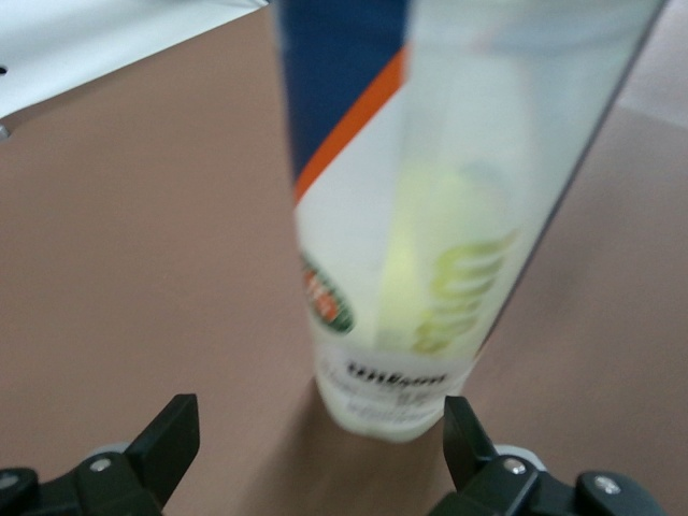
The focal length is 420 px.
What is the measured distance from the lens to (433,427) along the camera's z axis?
21.4cm

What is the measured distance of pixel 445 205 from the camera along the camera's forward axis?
93 millimetres

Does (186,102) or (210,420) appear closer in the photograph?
(210,420)

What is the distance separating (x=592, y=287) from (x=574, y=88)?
0.227 metres

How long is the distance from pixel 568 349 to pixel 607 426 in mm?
44

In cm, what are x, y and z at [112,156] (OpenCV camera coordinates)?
(-20.0, -9.0, 35.2)

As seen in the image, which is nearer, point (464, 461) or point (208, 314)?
point (464, 461)

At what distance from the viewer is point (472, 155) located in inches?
3.30

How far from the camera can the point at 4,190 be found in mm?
325

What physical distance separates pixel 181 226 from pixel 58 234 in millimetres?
87

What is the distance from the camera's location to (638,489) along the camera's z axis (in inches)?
3.64

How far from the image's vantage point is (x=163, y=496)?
0.116m

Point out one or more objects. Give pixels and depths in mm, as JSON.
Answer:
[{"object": "can wall", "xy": [450, 215], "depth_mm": 95}]

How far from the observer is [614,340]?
0.800 feet

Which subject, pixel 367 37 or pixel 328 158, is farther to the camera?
pixel 328 158

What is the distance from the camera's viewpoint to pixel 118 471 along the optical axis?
94mm

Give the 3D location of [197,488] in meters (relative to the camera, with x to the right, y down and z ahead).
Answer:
(-0.071, 0.108, 0.197)

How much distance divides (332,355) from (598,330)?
7.12 inches
